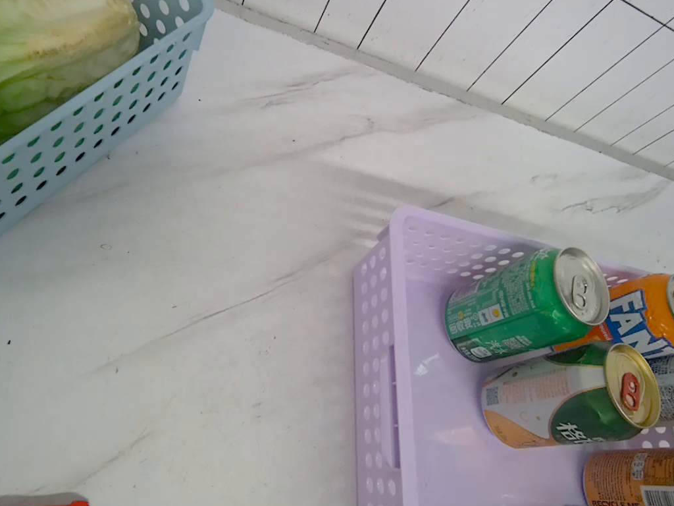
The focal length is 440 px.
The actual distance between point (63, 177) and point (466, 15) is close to 0.406 meters.
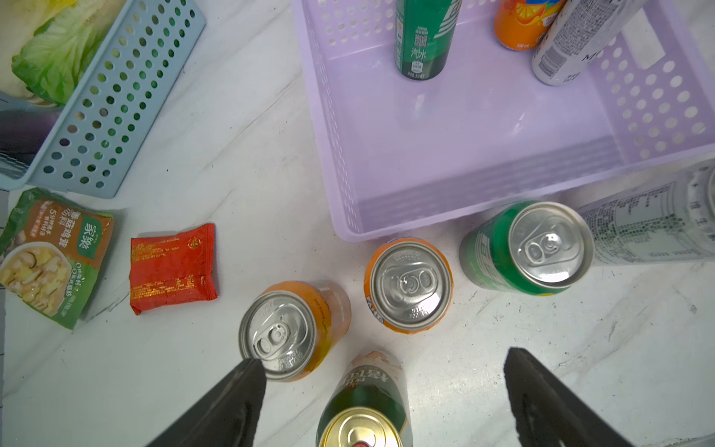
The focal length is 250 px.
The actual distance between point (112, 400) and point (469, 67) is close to 0.547 meters.
